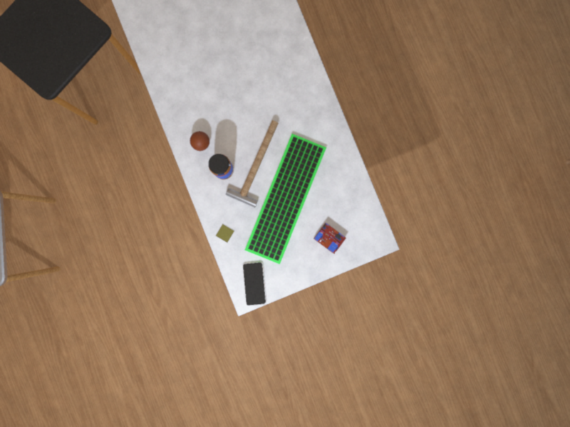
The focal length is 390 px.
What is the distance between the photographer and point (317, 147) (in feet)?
4.396

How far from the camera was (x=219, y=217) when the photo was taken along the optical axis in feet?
4.393

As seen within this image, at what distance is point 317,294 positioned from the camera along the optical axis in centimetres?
219.1

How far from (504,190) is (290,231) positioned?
1.558 metres

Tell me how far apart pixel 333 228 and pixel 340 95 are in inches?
46.43

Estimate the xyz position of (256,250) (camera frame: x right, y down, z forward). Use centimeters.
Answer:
(-9.8, 12.5, 132.2)

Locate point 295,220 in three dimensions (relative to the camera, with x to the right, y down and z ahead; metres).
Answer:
(0.035, 0.023, 1.332)

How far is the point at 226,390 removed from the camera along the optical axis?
2.159 metres

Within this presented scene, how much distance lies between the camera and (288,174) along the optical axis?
133.4 cm

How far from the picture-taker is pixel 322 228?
1.318m

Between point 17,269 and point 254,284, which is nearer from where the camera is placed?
point 254,284

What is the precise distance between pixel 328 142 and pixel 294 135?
0.123 m

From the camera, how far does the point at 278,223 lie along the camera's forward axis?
52.24 inches

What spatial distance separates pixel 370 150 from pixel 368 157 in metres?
0.043

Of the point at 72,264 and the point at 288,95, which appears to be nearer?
the point at 288,95

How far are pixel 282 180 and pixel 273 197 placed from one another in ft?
0.219

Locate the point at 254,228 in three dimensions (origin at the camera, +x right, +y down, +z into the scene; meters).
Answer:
(-0.103, 0.050, 1.327)

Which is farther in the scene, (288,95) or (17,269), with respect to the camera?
(17,269)

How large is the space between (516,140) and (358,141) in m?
0.925

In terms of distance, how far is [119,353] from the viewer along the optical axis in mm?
2150

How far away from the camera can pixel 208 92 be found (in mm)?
1353
